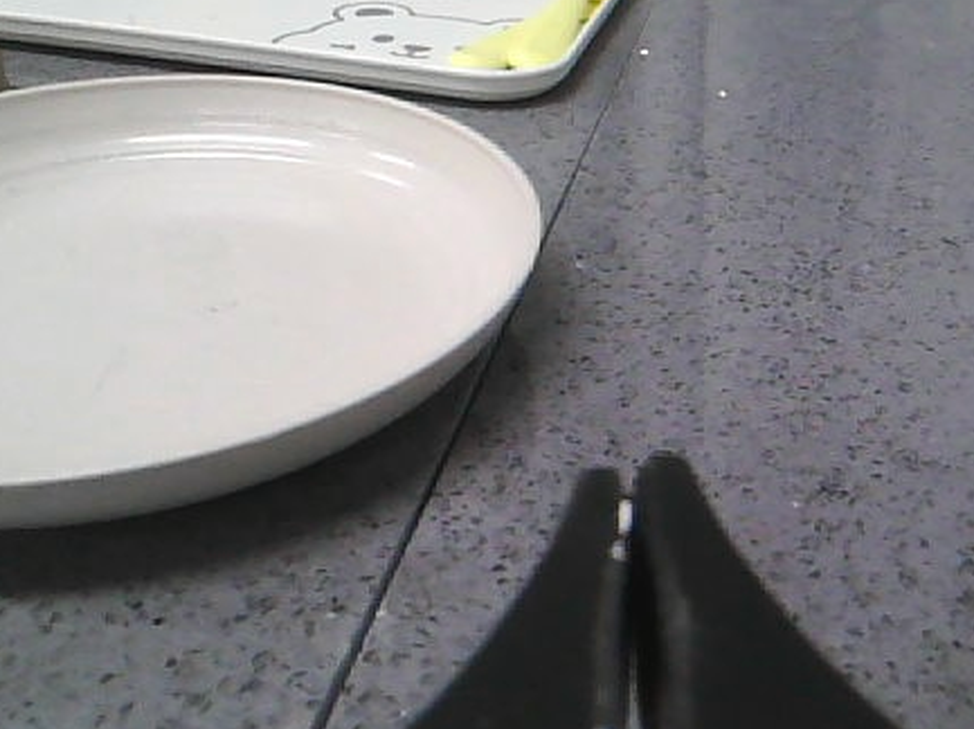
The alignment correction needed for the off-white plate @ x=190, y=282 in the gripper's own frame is 12 cm left and 4 cm down.
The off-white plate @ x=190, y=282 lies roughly 21 cm from the fingertips.
